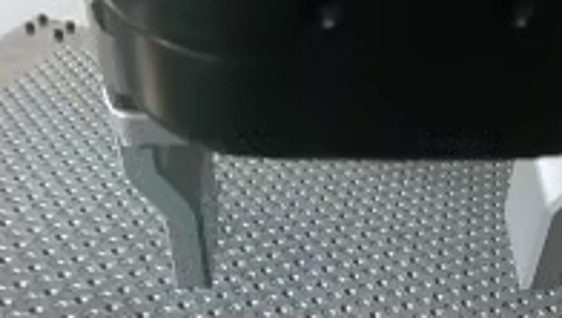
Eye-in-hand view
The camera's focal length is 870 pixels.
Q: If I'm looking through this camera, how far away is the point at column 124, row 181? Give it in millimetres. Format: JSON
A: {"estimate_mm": 677}
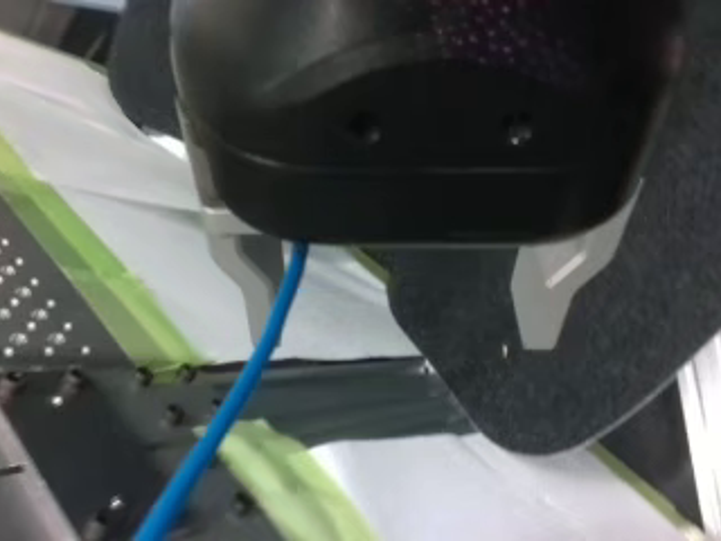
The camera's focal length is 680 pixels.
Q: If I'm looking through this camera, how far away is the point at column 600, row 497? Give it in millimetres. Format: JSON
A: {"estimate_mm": 565}
